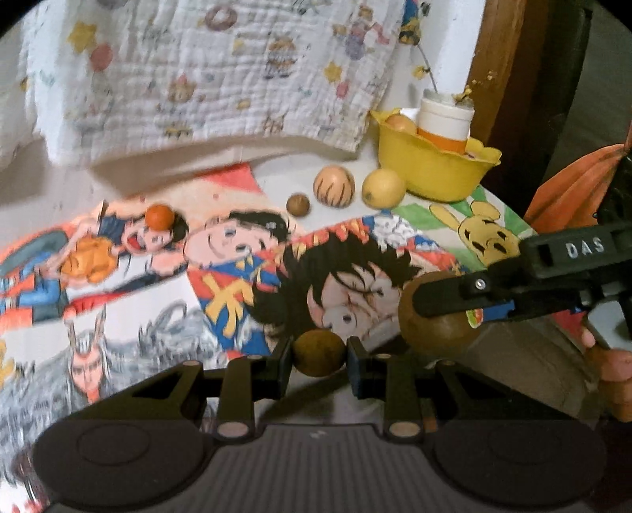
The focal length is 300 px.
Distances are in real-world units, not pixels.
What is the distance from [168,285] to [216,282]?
1.77 inches

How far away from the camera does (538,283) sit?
10.0 cm

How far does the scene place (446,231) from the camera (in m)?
0.366

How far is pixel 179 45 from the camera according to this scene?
198 millimetres

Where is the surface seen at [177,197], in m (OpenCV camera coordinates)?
(-0.174, -0.093, 0.323)

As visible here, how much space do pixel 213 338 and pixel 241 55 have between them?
29.1 cm

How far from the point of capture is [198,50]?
0.704 ft

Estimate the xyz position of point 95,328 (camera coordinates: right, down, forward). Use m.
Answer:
(-0.183, 0.046, 0.186)

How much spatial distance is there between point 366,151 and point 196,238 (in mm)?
343

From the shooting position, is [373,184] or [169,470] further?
[373,184]

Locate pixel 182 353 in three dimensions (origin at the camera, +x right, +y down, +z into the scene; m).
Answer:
(-0.099, 0.058, 0.190)

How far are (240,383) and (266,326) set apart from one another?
0.464 ft

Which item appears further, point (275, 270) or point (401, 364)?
point (275, 270)

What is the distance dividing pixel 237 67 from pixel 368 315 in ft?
0.965

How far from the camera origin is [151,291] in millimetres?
225

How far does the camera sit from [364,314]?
244 mm

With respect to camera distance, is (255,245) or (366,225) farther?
(366,225)

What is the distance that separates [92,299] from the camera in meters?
0.205

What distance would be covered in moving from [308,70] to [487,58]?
0.350 metres

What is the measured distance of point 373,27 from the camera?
284 mm

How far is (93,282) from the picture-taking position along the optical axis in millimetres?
217

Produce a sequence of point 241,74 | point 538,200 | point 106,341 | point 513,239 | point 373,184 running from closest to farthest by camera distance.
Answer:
point 106,341
point 241,74
point 373,184
point 513,239
point 538,200

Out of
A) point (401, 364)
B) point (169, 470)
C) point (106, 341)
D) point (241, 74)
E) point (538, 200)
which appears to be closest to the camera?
point (169, 470)
